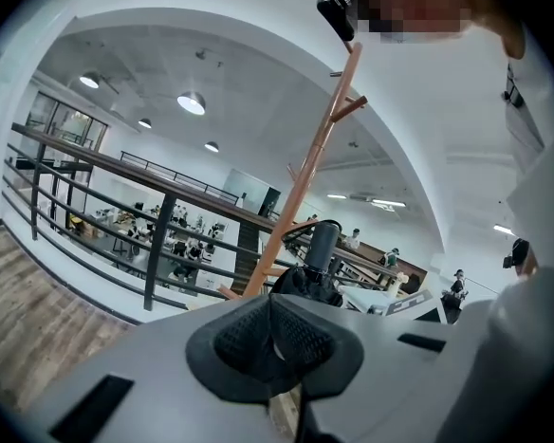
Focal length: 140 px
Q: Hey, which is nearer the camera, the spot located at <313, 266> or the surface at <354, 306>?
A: The spot located at <313, 266>
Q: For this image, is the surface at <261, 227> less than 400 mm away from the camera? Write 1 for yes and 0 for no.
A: 0
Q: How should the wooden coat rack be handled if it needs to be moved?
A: Hold it firmly by the main upright and keep it steady so it doesn't tip over.
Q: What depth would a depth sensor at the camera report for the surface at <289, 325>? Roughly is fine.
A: 78 mm
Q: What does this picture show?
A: A fisheye view from a gripper shows a wooden coat rack beside a railing, with a busy workspace on a lower level beyond it.
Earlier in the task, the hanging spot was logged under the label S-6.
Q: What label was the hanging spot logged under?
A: S-6
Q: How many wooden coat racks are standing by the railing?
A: One
